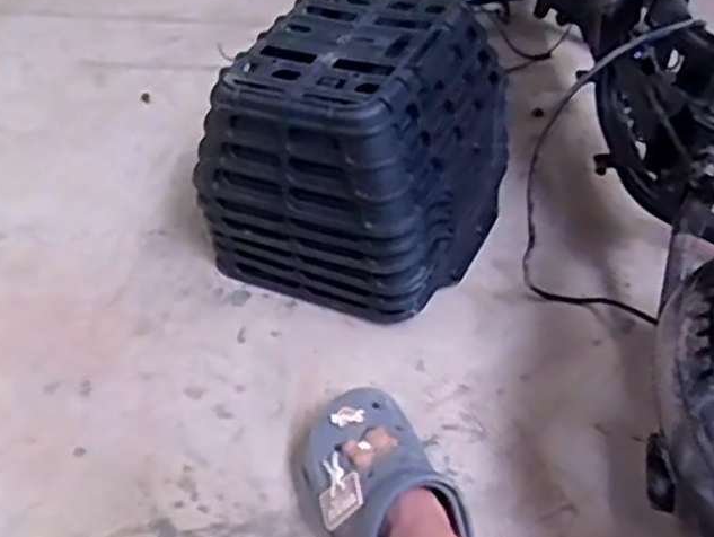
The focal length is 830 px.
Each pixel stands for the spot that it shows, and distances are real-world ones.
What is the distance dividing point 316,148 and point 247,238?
0.519 ft

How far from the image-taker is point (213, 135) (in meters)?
0.825

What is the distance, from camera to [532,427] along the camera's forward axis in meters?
0.795

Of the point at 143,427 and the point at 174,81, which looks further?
the point at 174,81

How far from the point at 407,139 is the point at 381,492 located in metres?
0.324

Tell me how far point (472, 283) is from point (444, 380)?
0.137 meters

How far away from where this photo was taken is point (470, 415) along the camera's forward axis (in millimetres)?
808

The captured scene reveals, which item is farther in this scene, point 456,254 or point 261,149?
point 456,254

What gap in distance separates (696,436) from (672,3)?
465 mm

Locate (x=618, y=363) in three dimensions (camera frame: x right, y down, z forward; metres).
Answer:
(0.263, 0.096, 0.852)

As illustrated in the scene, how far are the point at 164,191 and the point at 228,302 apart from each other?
22.3 centimetres

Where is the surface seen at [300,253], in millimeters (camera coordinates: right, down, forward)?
(-59, -16, 862)

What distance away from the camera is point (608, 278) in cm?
93.9

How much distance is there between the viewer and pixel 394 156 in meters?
0.776

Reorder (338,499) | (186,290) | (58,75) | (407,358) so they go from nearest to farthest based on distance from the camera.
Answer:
(338,499), (407,358), (186,290), (58,75)

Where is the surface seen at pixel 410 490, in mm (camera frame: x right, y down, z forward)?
(41, 172, 656)

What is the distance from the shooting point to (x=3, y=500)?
0.768 metres

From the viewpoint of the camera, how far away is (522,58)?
4.204 feet

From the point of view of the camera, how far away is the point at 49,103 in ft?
4.139

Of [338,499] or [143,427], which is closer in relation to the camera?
[338,499]

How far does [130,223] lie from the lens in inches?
40.44

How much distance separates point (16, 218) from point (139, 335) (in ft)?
0.936

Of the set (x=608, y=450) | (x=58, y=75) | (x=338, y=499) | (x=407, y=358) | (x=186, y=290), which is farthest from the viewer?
(x=58, y=75)
